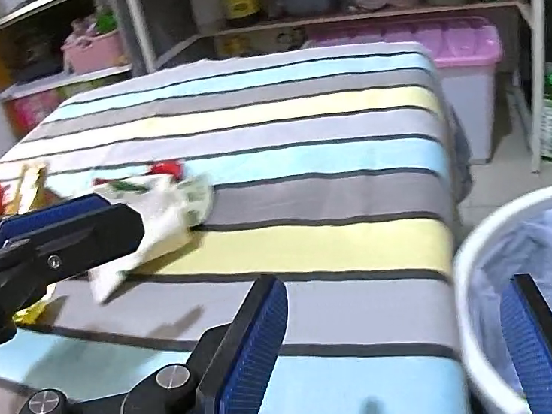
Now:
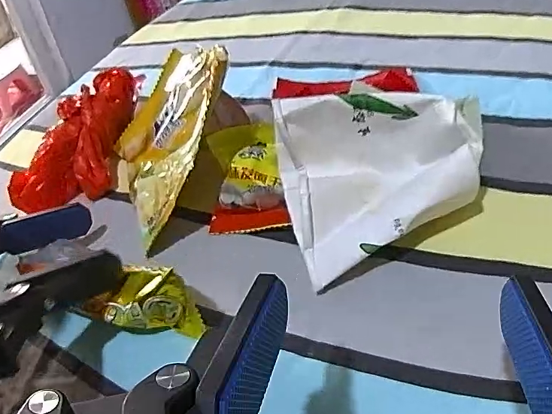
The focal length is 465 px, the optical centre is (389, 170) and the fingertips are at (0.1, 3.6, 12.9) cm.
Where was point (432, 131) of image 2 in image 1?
[155, 199]
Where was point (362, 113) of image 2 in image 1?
[120, 192]
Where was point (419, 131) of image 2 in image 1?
[150, 200]
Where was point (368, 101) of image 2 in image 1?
[122, 186]
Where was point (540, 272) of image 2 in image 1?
[223, 277]
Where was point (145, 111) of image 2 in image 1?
[10, 211]
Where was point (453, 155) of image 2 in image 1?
[166, 213]
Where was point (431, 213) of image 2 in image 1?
[155, 252]
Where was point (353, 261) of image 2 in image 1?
[116, 283]
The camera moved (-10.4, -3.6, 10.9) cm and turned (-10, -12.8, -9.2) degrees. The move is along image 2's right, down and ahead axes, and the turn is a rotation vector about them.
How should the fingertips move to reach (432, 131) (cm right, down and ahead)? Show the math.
Match in image 1: (155, 199)
Lens distortion: too large to triangulate
Estimated depth ≈ 19.0 cm
Right of the camera = (x − centre x) × depth / focal length = (432 − 389) × 19.0 / 465 = 1.8 cm
Down from the camera = (y − centre y) × depth / focal length = (131 − 170) × 19.0 / 465 = -1.6 cm
From the fingertips = (right, down, depth) − fingertips = (1.8, -1.6, 19.0) − (0.1, 3.6, 12.9) = (1.7, -5.2, 6.1) cm
Between the fingers? no
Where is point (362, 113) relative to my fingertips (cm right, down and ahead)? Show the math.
Match in image 1: (120, 192)
Lens distortion: too large to triangulate
Estimated depth ≈ 19.7 cm
Right of the camera = (x − centre x) × depth / focal length = (362 − 389) × 19.7 / 465 = -1.1 cm
Down from the camera = (y − centre y) × depth / focal length = (113 − 170) × 19.7 / 465 = -2.4 cm
From the fingertips = (right, down, depth) − fingertips = (-1.1, -2.4, 19.7) − (0.1, 3.6, 12.9) = (-1.2, -6.0, 6.8) cm
Between the fingers? no
